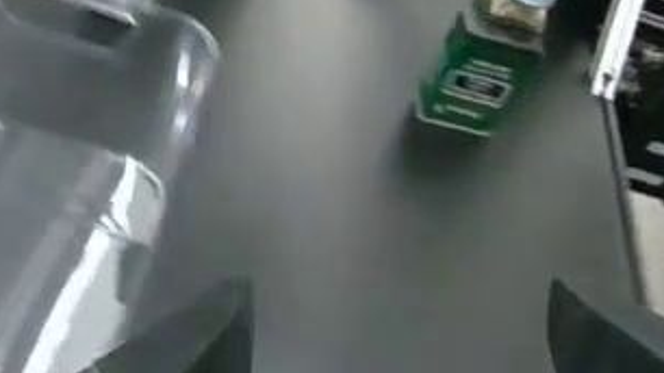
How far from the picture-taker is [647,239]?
1614mm

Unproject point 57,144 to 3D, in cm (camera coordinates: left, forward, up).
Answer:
(15.7, 40.3, 2.4)

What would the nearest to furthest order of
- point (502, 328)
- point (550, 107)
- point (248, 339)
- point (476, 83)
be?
point (248, 339)
point (502, 328)
point (476, 83)
point (550, 107)

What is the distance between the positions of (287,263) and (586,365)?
315 mm

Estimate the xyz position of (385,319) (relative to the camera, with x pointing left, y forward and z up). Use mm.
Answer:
(-30, 397, -75)

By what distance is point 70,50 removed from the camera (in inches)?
14.36

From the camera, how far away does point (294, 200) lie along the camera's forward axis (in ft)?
1.410

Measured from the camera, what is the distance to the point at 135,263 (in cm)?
37.2

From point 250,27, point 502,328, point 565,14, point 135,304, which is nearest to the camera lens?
point 135,304

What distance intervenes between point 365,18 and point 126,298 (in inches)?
12.18

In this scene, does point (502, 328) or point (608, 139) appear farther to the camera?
point (608, 139)

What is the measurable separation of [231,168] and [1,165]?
128 mm

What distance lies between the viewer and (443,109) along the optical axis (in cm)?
49.5

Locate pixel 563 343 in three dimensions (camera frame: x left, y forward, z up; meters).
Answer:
(-0.033, 0.101, -0.023)

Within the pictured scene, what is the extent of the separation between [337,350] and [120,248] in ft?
0.419

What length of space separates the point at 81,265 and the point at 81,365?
54 millimetres

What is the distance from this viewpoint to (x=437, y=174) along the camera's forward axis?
47.9cm

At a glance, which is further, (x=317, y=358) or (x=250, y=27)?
(x=250, y=27)

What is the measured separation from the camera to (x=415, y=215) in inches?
17.74

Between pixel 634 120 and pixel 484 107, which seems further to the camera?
pixel 634 120

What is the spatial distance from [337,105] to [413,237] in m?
0.114

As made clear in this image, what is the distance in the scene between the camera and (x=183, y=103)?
371 mm

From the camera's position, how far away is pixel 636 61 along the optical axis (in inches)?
26.75
